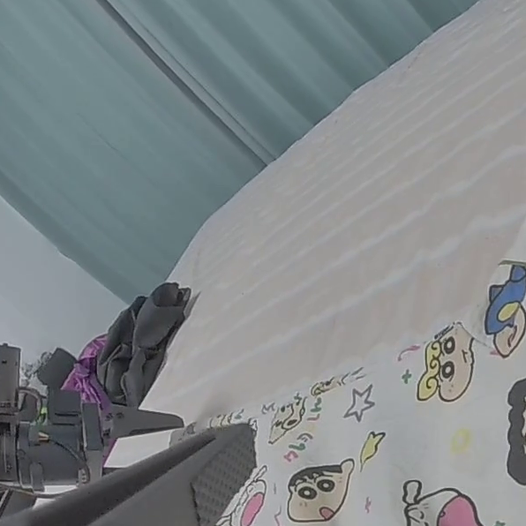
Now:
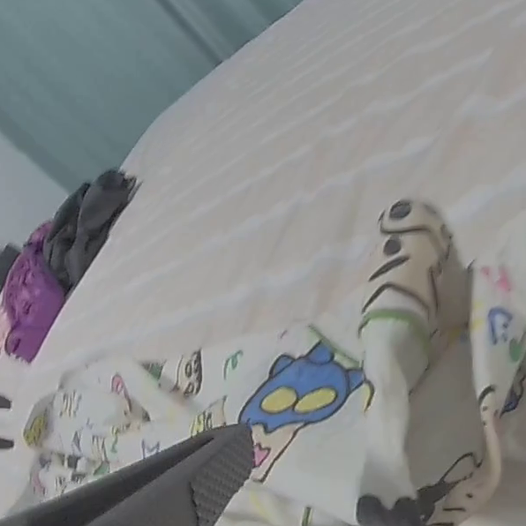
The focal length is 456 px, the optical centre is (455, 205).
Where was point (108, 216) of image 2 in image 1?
[165, 333]
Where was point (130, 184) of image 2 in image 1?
[185, 297]
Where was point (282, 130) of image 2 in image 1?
[363, 249]
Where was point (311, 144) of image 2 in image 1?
[407, 270]
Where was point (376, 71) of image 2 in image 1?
[467, 180]
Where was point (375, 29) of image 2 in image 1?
[448, 130]
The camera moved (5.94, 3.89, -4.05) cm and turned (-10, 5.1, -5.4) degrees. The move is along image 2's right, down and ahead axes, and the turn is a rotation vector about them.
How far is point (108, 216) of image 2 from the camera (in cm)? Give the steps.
Same point in image 1: (165, 333)
Lens distortion: too large to triangulate
Depth ≈ 75.6 cm
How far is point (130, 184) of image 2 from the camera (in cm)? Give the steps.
Same point in image 1: (185, 297)
Lens distortion: too large to triangulate
Depth ≈ 85.1 cm
